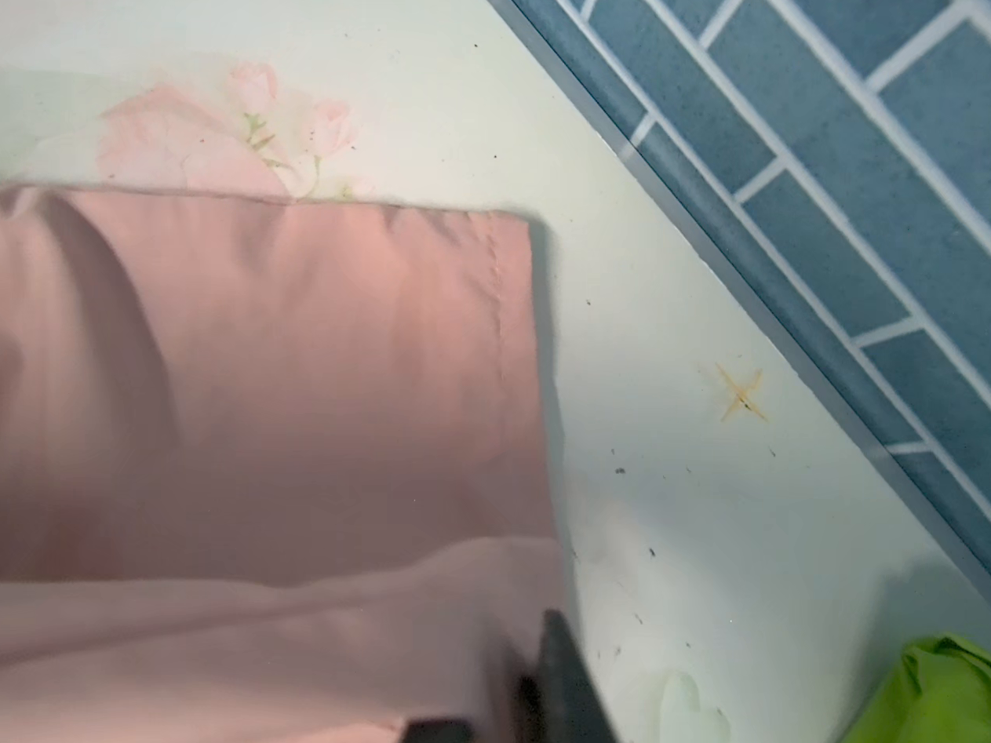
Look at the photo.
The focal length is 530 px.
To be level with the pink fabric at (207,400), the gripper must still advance 0.10 m.
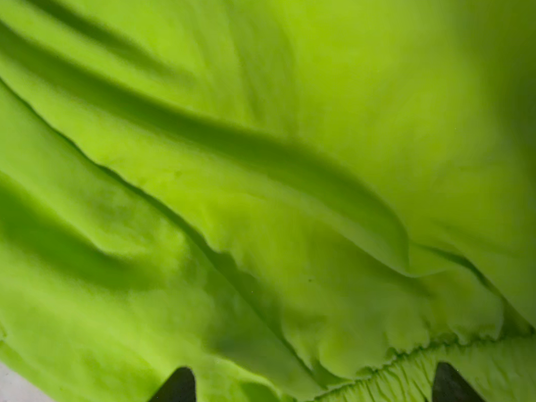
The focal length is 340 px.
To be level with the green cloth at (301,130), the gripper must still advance 0.06 m.
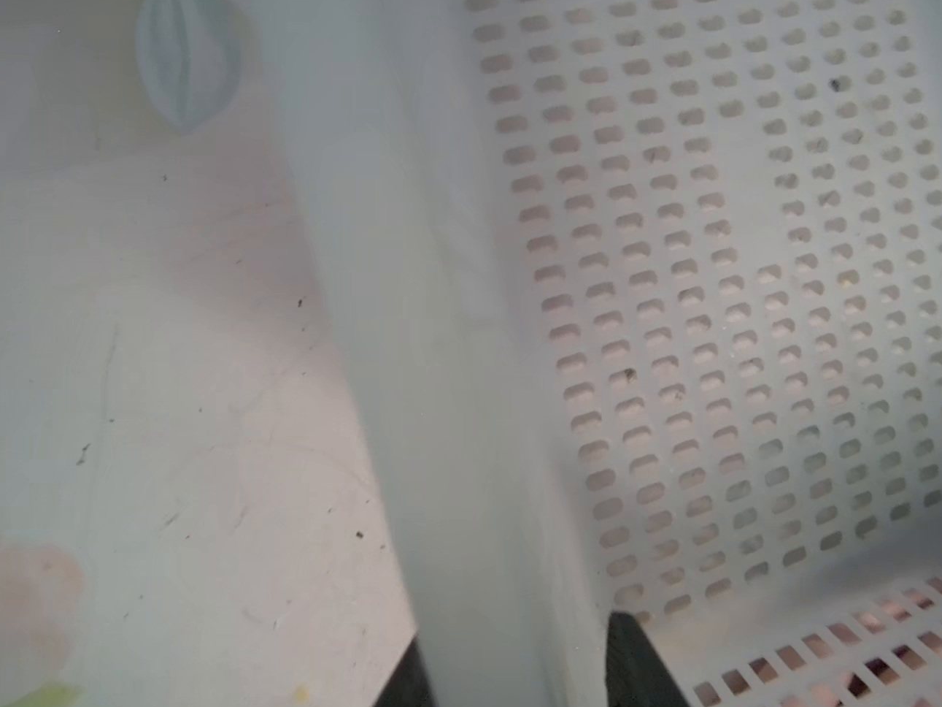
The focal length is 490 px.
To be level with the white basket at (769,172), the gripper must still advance 0.10 m.
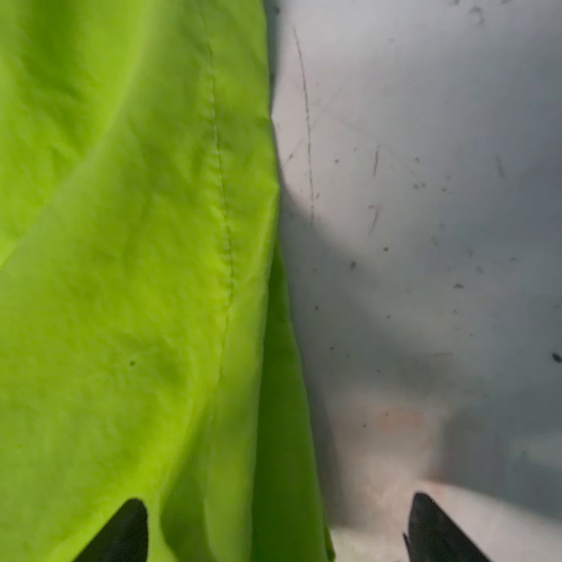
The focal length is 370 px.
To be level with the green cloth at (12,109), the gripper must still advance 0.08 m.
